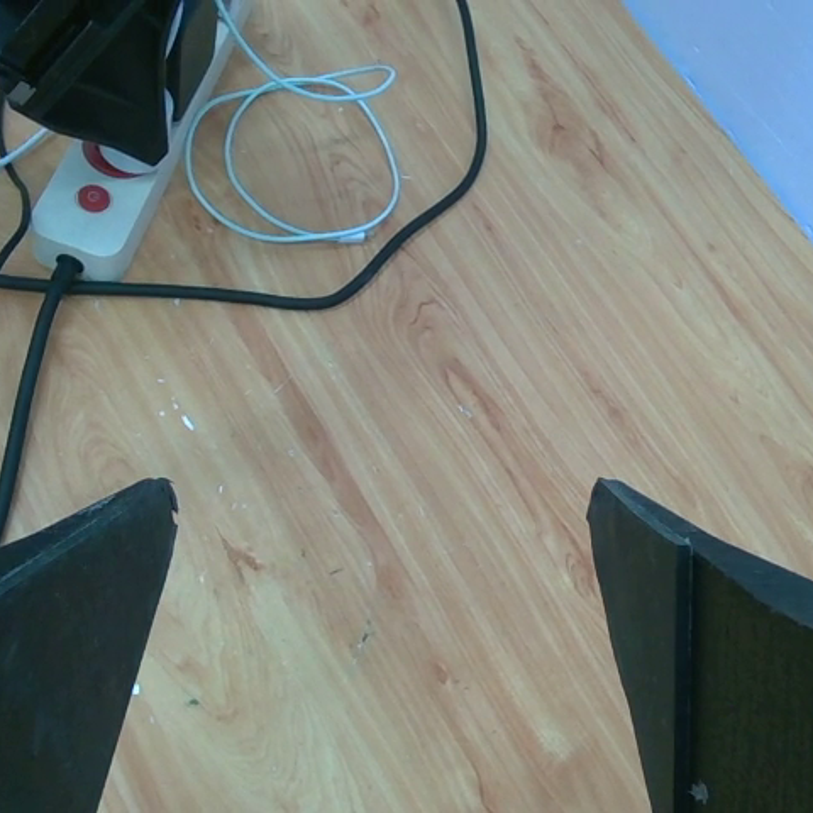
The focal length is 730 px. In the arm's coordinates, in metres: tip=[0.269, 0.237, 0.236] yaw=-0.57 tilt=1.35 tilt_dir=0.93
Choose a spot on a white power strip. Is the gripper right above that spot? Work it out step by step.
White power strip: at (94, 212)
Where the gripper would land: (244, 648)
Gap right in the picture ≈ -0.101 m
Gap up in the picture ≈ 0.200 m
Picture right, in the arm's axes = (cos(yaw), sin(yaw)) = (cos(-0.57), sin(-0.57)) = (0.842, -0.540)
Picture up, in the arm's axes = (-sin(yaw), cos(yaw)) = (0.540, 0.842)
Move = gap right * picture right + gap up * picture up = -0.101 * (0.842, -0.540) + 0.200 * (0.540, 0.842) = (0.023, 0.223) m
New position = tip + move = (0.269, 0.237) + (0.023, 0.223) = (0.292, 0.460) m
Distance to move = sqrt(0.023^2 + 0.223^2) = 0.224 m
Lined up (within 0.02 m)? 0.224 >= 0.02, so no
